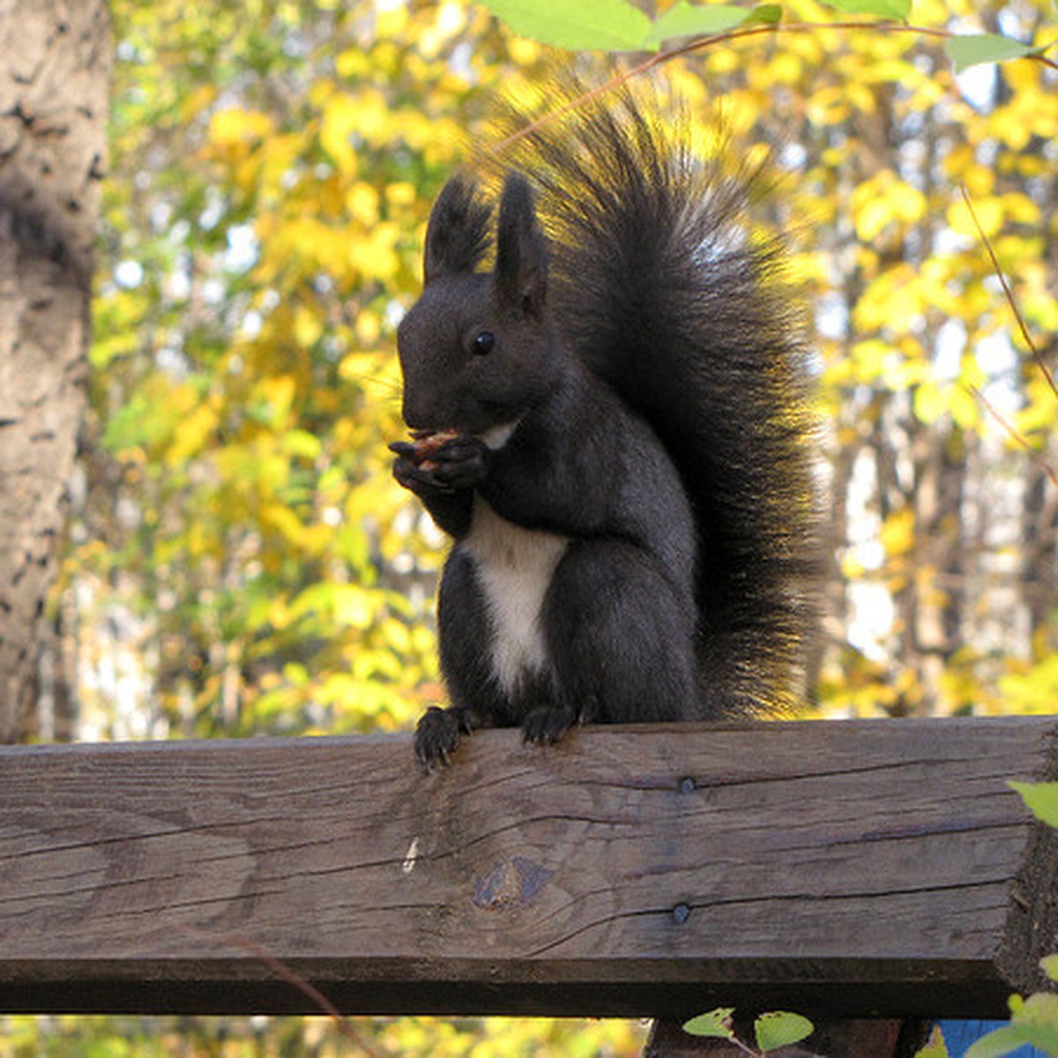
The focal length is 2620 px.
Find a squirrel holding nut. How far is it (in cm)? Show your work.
Position in the image: (607, 432)
Edge pixels: (592, 99), (623, 718)
Size in pixels = √((623 - 592)² + (718 - 99)²) = 620 px
Real size ≈ 23.0 cm
Distance from the camera = focal length · real size / size in pixels = 2620 · 23.0 / 620 = 97.2 cm
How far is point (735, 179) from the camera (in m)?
1.012
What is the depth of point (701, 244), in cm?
101.5
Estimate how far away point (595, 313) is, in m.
1.005
